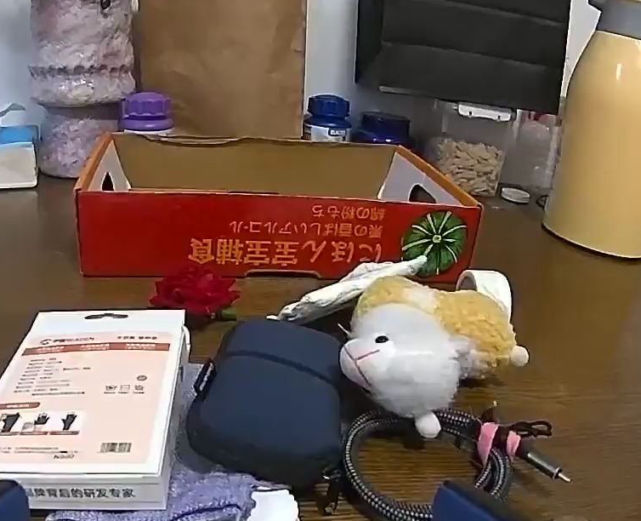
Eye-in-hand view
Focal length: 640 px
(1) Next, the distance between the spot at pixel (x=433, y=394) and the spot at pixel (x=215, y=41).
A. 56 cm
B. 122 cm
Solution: A.
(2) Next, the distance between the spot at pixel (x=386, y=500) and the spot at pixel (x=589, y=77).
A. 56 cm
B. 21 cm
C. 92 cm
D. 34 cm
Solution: A.
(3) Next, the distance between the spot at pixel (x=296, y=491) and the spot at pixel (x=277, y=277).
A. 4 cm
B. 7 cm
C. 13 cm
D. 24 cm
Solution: D.
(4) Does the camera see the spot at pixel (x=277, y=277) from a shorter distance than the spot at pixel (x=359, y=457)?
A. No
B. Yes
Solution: A.
